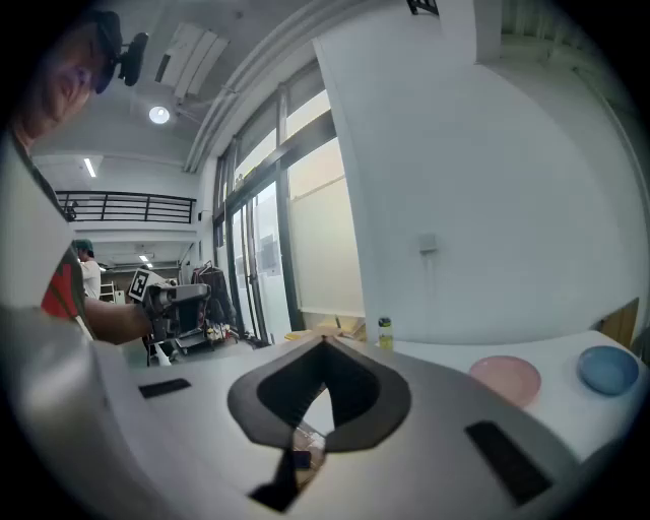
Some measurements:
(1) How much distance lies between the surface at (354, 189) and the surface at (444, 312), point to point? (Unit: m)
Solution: 0.812m
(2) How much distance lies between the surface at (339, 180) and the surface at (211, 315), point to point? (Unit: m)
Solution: 2.664m
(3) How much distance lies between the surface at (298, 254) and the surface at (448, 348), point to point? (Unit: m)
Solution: 1.442m
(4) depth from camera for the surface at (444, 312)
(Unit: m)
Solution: 0.615m
